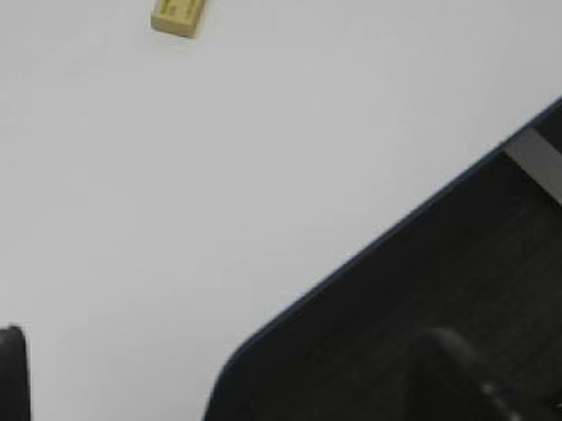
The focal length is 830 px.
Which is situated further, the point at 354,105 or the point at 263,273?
the point at 354,105

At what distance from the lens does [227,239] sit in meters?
0.355

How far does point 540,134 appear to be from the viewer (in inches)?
49.49

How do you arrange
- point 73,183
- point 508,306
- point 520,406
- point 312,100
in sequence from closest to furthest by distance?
point 520,406
point 73,183
point 312,100
point 508,306

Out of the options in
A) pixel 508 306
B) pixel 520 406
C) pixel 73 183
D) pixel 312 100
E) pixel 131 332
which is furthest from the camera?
pixel 508 306

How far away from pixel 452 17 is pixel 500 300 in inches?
30.29

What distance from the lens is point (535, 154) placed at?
1.176 m

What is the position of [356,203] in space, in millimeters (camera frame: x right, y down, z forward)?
(33, -3, 369)

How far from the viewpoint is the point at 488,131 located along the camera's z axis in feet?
1.289

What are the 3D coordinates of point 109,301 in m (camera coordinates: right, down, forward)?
(-0.070, 0.037, 0.336)

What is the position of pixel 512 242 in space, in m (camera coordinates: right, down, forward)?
(0.309, 0.042, 1.171)

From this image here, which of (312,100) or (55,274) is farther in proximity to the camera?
(312,100)

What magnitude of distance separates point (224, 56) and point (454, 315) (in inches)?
31.03

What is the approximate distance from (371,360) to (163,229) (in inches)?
30.01

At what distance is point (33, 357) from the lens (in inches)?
12.71

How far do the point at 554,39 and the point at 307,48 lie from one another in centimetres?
12.1

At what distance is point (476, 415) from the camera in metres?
0.097

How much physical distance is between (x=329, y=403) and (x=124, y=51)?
73.7 cm

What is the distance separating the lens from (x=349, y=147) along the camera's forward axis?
38.1cm

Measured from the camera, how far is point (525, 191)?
3.966 feet

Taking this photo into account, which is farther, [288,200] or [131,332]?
[288,200]

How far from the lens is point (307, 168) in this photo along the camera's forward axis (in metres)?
0.374

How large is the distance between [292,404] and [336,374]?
6.8 centimetres
